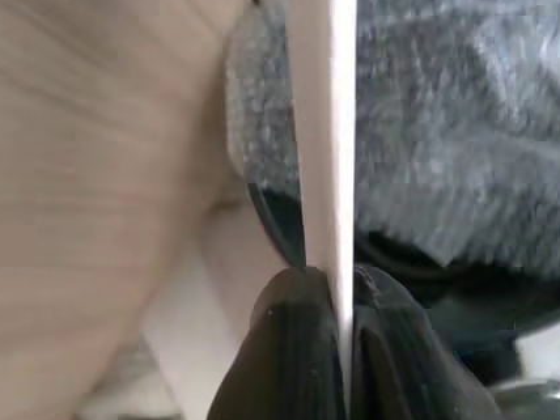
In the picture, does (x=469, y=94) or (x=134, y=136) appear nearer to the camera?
(x=469, y=94)

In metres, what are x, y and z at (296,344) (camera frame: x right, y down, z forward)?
(0.002, 0.017, 0.065)

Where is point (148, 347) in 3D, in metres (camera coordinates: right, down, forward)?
(-0.181, 0.189, 0.726)

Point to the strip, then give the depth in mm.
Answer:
[322,88], 82 mm

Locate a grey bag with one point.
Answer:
(493,101)

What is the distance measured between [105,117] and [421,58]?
197mm

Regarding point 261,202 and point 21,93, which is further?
point 261,202

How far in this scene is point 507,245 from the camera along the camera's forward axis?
0.318 m

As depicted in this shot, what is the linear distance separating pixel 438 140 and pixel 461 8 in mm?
70

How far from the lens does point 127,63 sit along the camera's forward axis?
1.097 feet

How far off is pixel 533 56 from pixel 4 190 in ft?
0.975

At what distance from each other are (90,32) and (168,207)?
233 millimetres

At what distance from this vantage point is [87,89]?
0.315 meters

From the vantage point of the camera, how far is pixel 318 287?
0.078 meters

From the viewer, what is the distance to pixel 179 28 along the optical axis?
0.364 meters

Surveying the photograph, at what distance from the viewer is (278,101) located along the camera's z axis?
0.348 metres

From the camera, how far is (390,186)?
0.315 m

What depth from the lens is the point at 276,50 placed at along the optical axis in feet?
1.146

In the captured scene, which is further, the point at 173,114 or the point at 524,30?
the point at 173,114
